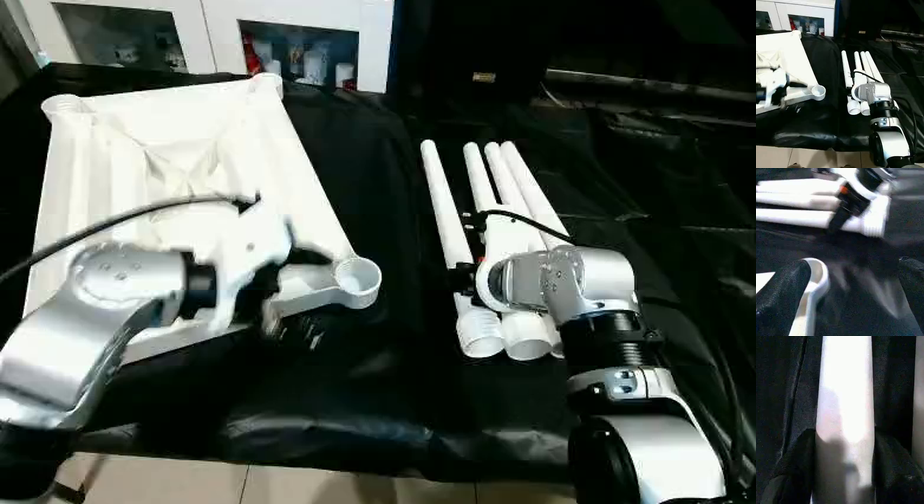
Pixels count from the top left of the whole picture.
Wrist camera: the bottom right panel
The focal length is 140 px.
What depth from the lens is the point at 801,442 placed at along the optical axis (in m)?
0.082

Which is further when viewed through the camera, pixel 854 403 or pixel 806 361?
pixel 806 361

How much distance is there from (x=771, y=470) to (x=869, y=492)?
78mm

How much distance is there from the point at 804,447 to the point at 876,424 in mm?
62

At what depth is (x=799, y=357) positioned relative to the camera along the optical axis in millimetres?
120

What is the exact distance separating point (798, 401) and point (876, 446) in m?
0.073

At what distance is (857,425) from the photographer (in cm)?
8.5

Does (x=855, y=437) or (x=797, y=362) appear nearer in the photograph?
(x=855, y=437)

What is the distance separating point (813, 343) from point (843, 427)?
0.285 feet

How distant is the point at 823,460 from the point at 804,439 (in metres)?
0.018

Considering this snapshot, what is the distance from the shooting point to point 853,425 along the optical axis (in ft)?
0.277

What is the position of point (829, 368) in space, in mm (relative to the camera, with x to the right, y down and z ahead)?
(-7, -35, 93)

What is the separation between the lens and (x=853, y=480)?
81 mm

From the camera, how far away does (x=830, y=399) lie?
0.290 ft

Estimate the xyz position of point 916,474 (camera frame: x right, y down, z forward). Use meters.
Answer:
(0.035, 0.025, 0.064)

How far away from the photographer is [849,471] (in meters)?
0.081

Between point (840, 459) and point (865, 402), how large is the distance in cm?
3.9

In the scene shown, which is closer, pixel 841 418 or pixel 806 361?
pixel 841 418

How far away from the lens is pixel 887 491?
71mm

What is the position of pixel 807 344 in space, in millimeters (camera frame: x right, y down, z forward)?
(-29, -69, 122)

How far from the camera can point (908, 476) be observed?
0.208 ft
